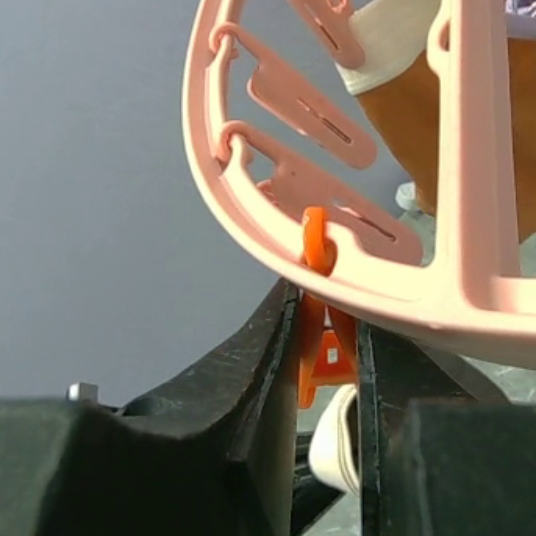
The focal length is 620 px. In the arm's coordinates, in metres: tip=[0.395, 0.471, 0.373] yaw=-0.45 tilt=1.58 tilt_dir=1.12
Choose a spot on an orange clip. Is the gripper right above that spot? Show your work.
Orange clip: pixel (328, 360)
Going straight down, the gripper lands at: (330, 293)
Gap right in the image ≈ -0.001 m
Gap up in the image ≈ -0.017 m
Image right, in the arm's axes = (cos(yaw), sin(yaw)) = (cos(-0.45), sin(-0.45)) = (0.900, -0.435)
Image up, in the arm's axes = (-sin(yaw), cos(yaw)) = (0.435, 0.900)
Move = gap right × image right + gap up × image up = -0.001 × (0.900, -0.435) + (-0.017) × (0.435, 0.900) = (-0.008, -0.015) m
Target = tip + move = (0.395, 0.471) + (-0.008, -0.015) = (0.387, 0.456) m
Length of the move = √((-0.008)² + (-0.015)²) = 0.017 m
Lined up (within 0.02 m)? 0.017 < 0.02, so yes
